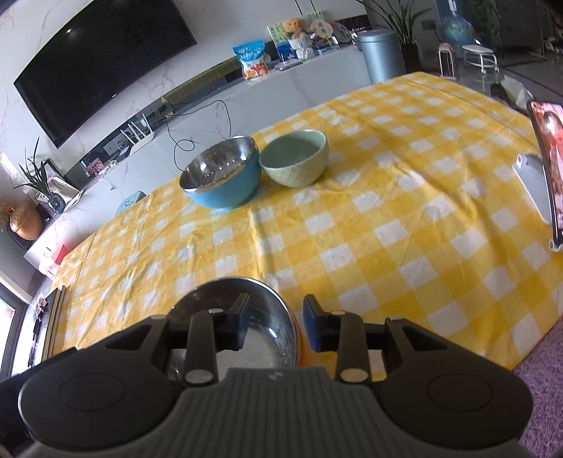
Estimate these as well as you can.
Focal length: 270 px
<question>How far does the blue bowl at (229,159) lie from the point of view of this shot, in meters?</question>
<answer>Around 0.378 meters.</answer>
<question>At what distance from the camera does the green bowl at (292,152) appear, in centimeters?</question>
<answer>Around 35.9 centimeters.</answer>
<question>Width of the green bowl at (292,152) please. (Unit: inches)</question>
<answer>Around 3.3 inches.</answer>
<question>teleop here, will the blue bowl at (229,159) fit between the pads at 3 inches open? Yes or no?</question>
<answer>No.</answer>
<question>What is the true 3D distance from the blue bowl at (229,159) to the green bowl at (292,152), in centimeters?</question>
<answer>Around 9.4 centimeters.</answer>
